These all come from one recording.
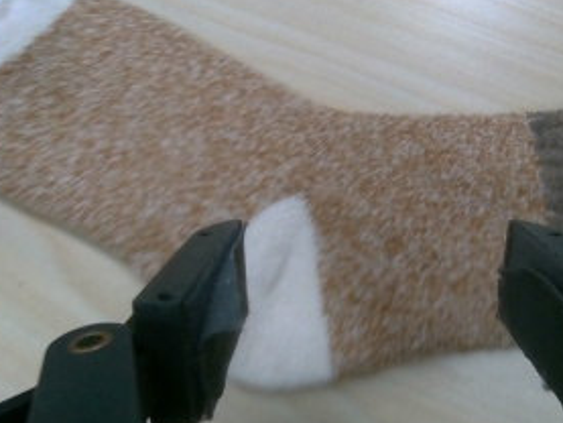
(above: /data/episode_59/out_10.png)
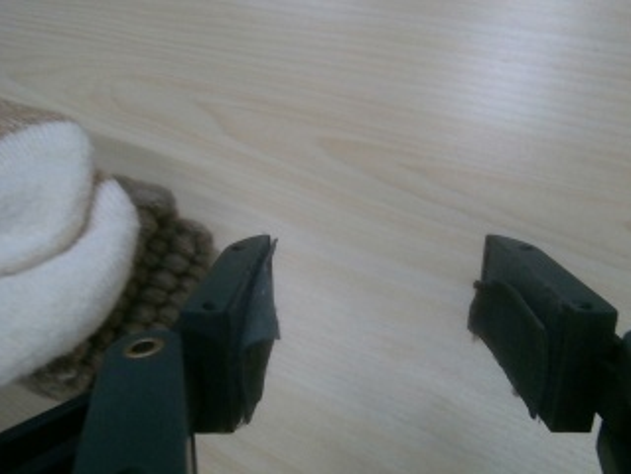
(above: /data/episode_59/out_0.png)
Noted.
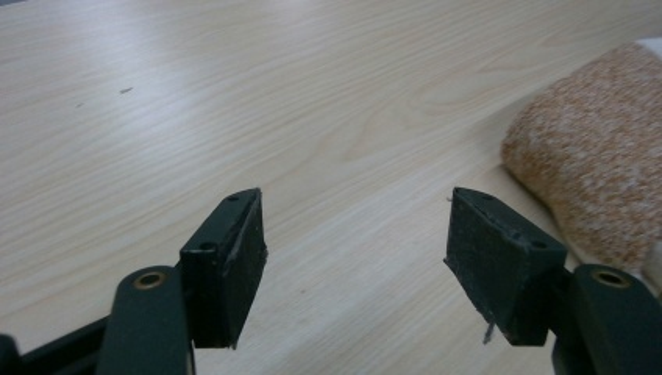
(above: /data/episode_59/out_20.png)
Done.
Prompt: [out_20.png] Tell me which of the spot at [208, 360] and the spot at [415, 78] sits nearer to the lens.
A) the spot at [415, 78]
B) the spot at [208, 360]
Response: B)

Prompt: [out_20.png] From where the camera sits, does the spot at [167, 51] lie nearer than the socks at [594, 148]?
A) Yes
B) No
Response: B)

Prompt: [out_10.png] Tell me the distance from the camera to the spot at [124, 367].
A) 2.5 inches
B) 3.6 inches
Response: A)

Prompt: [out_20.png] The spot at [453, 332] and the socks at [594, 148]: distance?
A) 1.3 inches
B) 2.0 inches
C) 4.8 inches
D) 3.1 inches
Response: C)

